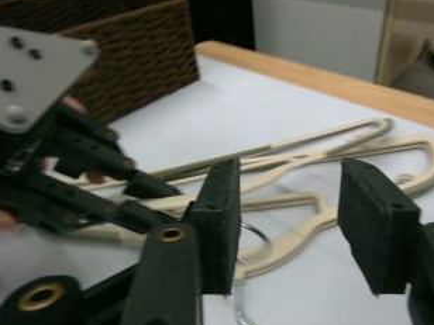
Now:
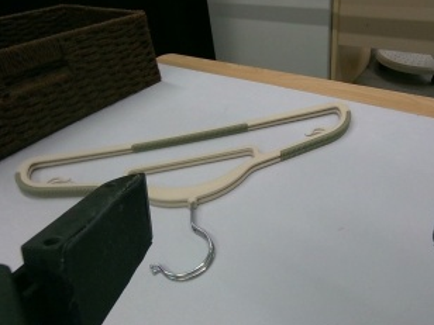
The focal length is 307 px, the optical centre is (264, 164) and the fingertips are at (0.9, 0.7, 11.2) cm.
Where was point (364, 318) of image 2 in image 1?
out of view
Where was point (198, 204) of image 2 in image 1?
[246, 278]
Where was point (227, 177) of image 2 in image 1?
[287, 242]
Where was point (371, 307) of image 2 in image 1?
out of view
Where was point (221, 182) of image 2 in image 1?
[280, 249]
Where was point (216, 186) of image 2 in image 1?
[272, 255]
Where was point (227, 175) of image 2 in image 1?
[287, 237]
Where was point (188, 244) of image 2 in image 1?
out of view
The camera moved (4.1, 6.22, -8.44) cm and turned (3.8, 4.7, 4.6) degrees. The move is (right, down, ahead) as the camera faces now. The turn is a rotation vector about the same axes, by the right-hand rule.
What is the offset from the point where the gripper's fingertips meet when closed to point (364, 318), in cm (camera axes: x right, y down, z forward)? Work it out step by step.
Match in image 1: out of view, so can't triangulate
Estimated depth ≈ 20.5 cm
Right of the camera = (x − centre x) × depth ÷ focal length = (364 − 264) × 20.5 ÷ 307 = 6.7 cm
Down from the camera = (y − centre y) × depth ÷ focal length = (318 − 164) × 20.5 ÷ 307 = 10.3 cm
From the fingertips = (right, down, depth) − fingertips = (6.7, 10.3, 20.5) − (0.9, 0.7, 11.2) = (5.8, 9.6, 9.3) cm
If I closed now, would that point be between the fingertips? no
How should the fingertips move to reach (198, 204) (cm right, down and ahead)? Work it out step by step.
Match in image 1: (246, 278)
Lens distortion: small
With the camera's turn undone = (246, 278) rotated by (-3.8, -4.7, -4.6) degrees = (230, 305)
Disparity in y = 305 − 204 = 101 px
Pixels from centre = 305 − 164 = 141 px
Depth = (focal length × move down − pixels from centre × move ahead) ÷ disparity = (307 × 6.22 − 141 × (-8.44)) ÷ 101 = (1909.54 − (-1190.04)) ÷ 101 = 3099.58 ÷ 101 = 30.7 cm
Right of the camera = (x − centre x) × depth ÷ focal length = (198 − 264) × 30.7 ÷ 307 = -6.6 cm
Down from the camera = (y − centre y) × depth ÷ focal length = (204 − 164) × 30.7 ÷ 307 = 4.0 cm
From the fingertips = (right, down, depth) − fingertips = (-6.6, 4.0, 30.7) − (0.9, 0.7, 11.2) = (-7.5, 3.3, 19.5) cm
If I closed now, would that point be between the fingertips? no
